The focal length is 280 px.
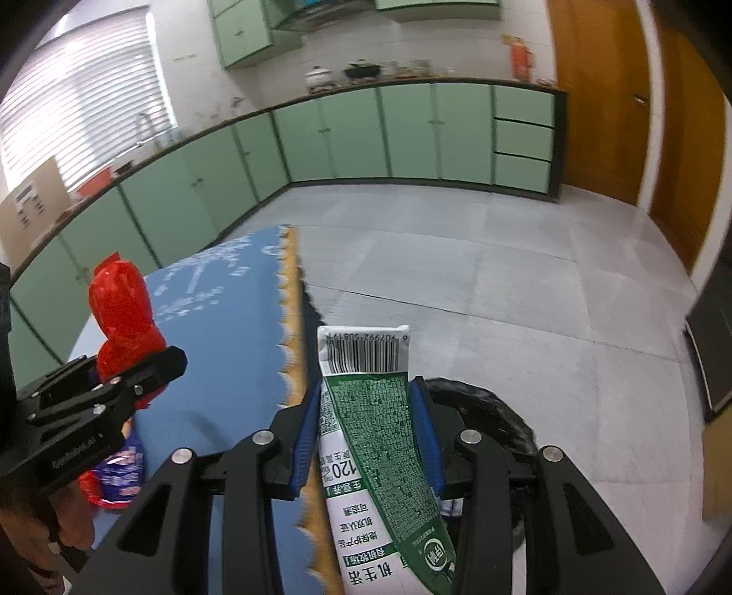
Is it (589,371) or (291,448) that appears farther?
(589,371)

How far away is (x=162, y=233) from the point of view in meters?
1.30

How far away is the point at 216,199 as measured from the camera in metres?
1.59

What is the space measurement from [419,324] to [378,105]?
1508mm

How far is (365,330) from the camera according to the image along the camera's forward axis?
10.4 centimetres

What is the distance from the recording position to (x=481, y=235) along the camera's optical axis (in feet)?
4.19

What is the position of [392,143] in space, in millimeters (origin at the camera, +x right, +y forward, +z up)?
(180, 1658, 1149)

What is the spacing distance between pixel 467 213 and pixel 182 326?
4.963 ft

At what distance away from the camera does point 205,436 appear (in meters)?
0.21

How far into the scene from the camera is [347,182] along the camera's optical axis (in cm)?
204.6

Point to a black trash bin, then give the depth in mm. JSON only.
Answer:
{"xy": [499, 420], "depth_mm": 377}

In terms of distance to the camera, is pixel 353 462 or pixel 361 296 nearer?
pixel 353 462

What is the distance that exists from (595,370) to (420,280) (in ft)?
2.46

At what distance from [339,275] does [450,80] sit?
1.36 meters

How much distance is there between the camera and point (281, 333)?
0.986 ft

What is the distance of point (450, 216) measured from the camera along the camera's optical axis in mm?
1452

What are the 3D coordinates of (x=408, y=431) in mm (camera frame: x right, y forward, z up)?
(17, 104, -48)

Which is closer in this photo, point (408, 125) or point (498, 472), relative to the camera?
point (498, 472)
